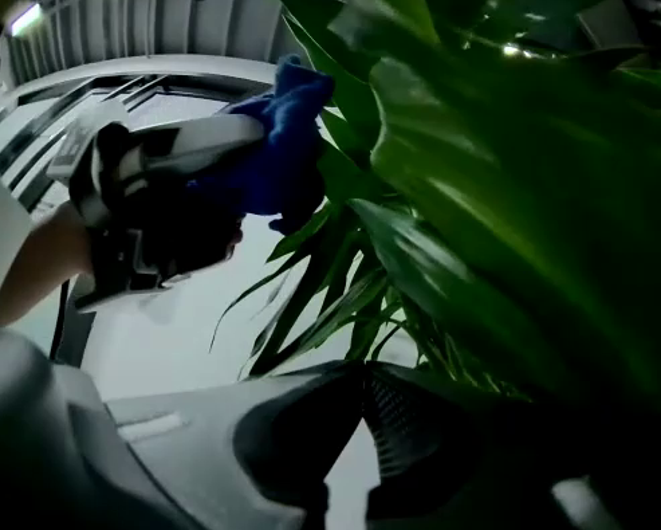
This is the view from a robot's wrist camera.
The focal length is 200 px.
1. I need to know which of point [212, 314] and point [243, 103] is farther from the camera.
Point [212, 314].
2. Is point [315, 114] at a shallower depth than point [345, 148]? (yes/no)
yes
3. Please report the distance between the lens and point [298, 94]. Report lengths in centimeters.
Point [298, 94] sits about 11.1 centimetres away.
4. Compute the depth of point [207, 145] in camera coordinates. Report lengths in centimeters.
It's 10.7 centimetres away.
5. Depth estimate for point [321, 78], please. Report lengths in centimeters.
Looks like 11.2 centimetres.
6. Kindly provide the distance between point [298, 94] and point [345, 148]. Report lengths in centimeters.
20.9 centimetres
